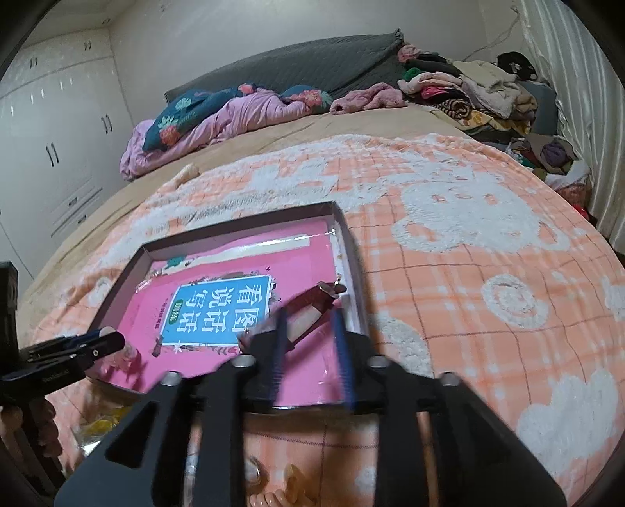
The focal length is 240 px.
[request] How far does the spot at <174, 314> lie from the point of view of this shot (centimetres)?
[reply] 22.9 centimetres
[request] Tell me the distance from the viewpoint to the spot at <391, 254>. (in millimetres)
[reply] 241 millimetres
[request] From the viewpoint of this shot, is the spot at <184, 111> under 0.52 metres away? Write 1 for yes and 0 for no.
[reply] 0
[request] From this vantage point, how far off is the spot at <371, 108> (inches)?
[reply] 43.2 inches
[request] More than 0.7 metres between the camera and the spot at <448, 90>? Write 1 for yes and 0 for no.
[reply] 1
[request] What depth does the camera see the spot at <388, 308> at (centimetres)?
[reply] 19.0 centimetres
